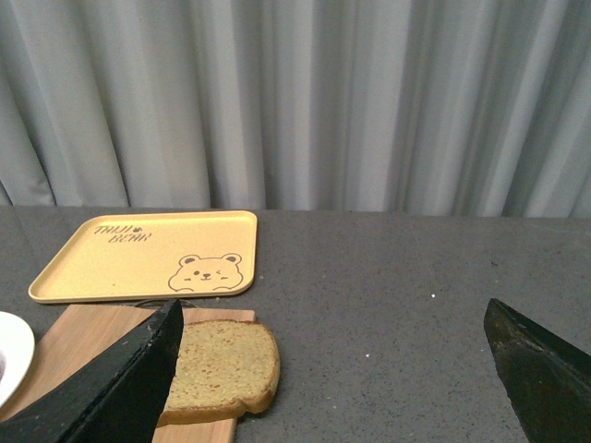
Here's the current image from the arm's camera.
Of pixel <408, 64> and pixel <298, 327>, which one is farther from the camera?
pixel <408, 64>

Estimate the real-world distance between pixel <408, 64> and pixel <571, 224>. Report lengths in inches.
16.6 inches

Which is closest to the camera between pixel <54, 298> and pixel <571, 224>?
pixel <54, 298>

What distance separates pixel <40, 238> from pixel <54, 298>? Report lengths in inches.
8.0 inches

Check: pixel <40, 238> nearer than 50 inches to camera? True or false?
true

